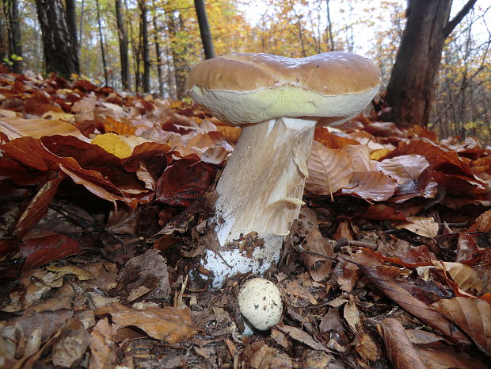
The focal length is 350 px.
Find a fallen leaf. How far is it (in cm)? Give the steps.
Pixel: (408, 299)
Opposite edges: (355, 258), (468, 344)
Apparent size = √((468 − 355)² + (344 − 258)²) = 142 px
Physical size ≈ 9.1 cm
Distance = focal length × physical size / apparent size = 350 × 9.1 / 142 = 22.4 cm
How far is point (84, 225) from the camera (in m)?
0.279
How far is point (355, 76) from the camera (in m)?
0.214
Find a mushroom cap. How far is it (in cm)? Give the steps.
Pixel: (284, 86)
Opposite edges: (186, 88), (379, 85)
Apparent size = √((379 − 186)² + (88 − 85)²) = 193 px
Physical size ≈ 11.8 cm
Distance = focal length × physical size / apparent size = 350 × 11.8 / 193 = 21.4 cm
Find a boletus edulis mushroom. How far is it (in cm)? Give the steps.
Pixel: (272, 141)
Opposite edges: (218, 286), (302, 59)
Apparent size = √((302 − 218)² + (286 − 59)²) = 242 px
Physical size ≈ 16.9 cm
Distance = focal length × physical size / apparent size = 350 × 16.9 / 242 = 24.4 cm
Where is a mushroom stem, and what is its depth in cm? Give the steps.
Pixel: (260, 195)
Opposite edges: (219, 284), (289, 119)
Apparent size = √((289 − 219)² + (284 − 119)²) = 179 px
Physical size ≈ 13.1 cm
Distance = focal length × physical size / apparent size = 350 × 13.1 / 179 = 25.6 cm
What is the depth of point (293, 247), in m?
0.283
